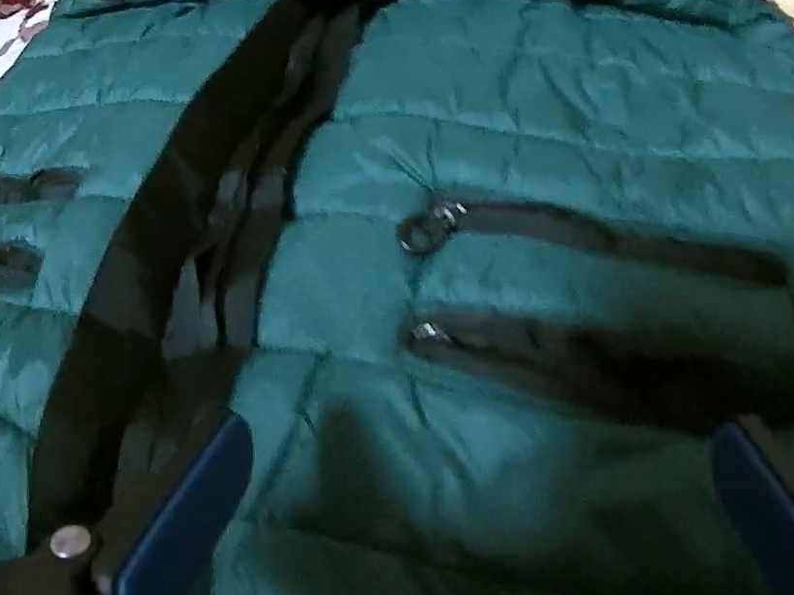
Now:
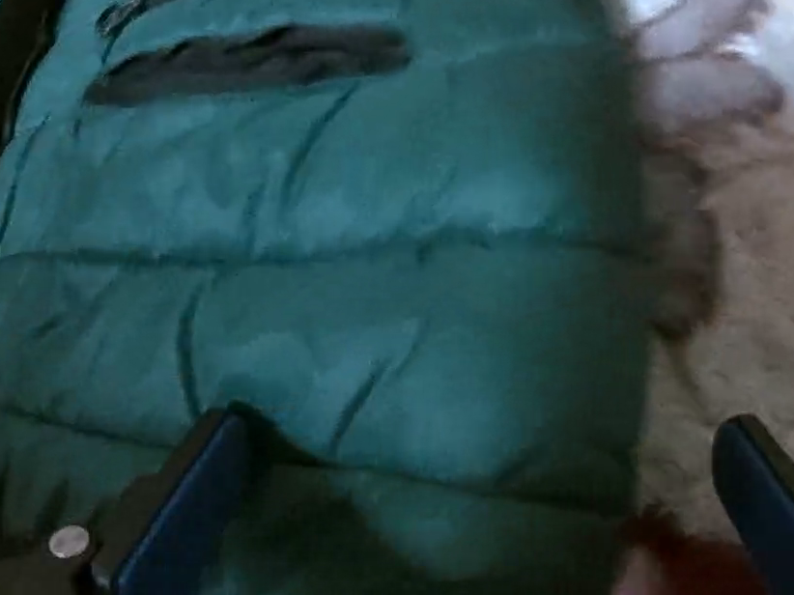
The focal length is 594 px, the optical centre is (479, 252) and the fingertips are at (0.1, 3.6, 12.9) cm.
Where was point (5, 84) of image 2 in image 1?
[189, 226]
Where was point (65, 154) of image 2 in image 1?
[413, 435]
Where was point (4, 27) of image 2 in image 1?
[192, 148]
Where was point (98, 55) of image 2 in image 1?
[403, 277]
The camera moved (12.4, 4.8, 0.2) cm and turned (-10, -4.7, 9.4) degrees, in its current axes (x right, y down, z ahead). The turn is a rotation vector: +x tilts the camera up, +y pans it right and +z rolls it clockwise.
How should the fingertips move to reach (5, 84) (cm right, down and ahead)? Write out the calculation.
In image 1: (189, 226)
Lens distortion: too large to triangulate
Depth: about 18.4 cm
Right of the camera: about -20.1 cm
Down from the camera: about -7.1 cm
From the fingertips = (right, down, depth) - fingertips = (-20.1, -7.1, 18.4) - (0.1, 3.6, 12.9) = (-20.2, -10.7, 5.5) cm
Is that point where the fingertips would close? no
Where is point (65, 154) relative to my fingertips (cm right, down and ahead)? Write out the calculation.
In image 1: (413, 435)
Lens distortion: too large to triangulate
Depth: about 14.7 cm
Right of the camera: about -12.6 cm
Down from the camera: about -3.0 cm
From the fingertips = (right, down, depth) - fingertips = (-12.6, -3.0, 14.7) - (0.1, 3.6, 12.9) = (-12.7, -6.6, 1.8) cm
Is that point where the fingertips would close? no
